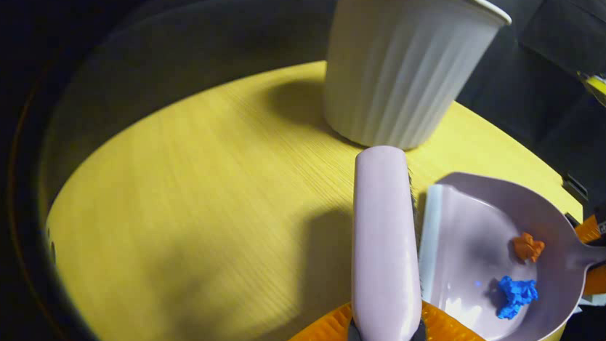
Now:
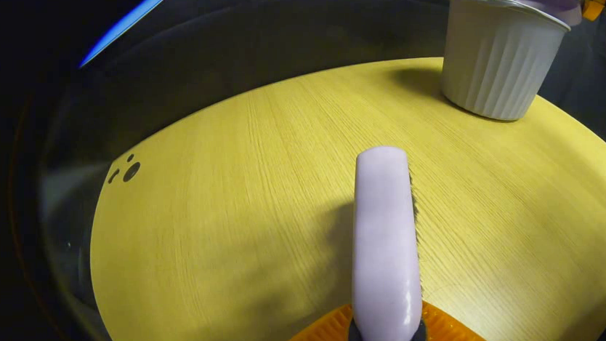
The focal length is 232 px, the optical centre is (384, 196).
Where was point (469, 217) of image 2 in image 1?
hidden
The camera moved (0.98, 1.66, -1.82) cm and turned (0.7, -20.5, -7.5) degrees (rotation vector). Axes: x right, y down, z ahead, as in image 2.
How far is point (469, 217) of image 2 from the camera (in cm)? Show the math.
Same point in image 1: hidden, so can't triangulate
Estimated depth ~ 20.4 cm
